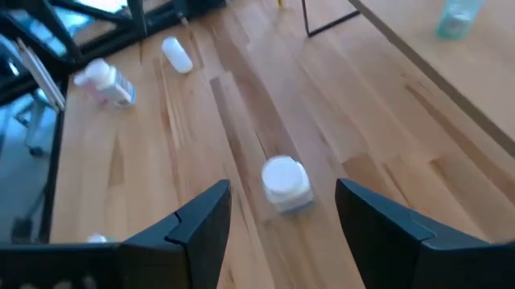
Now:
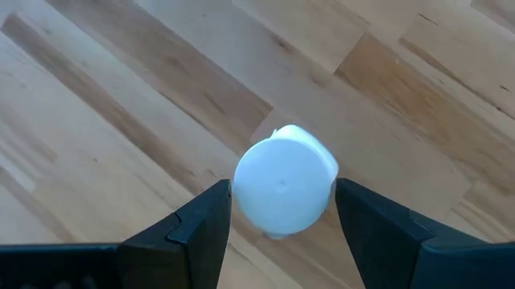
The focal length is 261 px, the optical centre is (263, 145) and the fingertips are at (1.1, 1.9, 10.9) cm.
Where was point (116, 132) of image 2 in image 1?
[227, 141]
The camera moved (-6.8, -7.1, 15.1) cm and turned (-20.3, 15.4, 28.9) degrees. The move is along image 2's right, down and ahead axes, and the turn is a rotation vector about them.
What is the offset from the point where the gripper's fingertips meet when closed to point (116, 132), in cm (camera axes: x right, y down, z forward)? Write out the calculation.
Match in image 1: (227, 141)
Lens distortion: small
Without the rotation = (227, 141) rotated by (20.3, -15.4, -28.9) degrees = (127, 84)
Parallax in y = 84 − 132 = -48 px
Pixels from centre = 84 − 145 = -61 px
Depth = (focal length × move down − pixels from centre × move ahead) / parallax = (261 × (-7.1) − (-61) × 15.1) / (-48) = (-1853.1 − (-921.1)) / (-48) = -932 / (-48) = 19.4 cm
Right of the camera = (x − centre x) × depth / focal length = (116 − 263) × 19.4 / 261 = -10.9 cm
Down from the camera = (y − centre y) × depth / focal length = (132 − 145) × 19.4 / 261 = -1.0 cm
Offset = (right, down, depth) − fingertips = (-10.9, -1.0, 19.4) − (1.1, 1.9, 10.9) = (-12.0, -2.9, 8.5) cm
Would the fingertips close on that exact spot? no
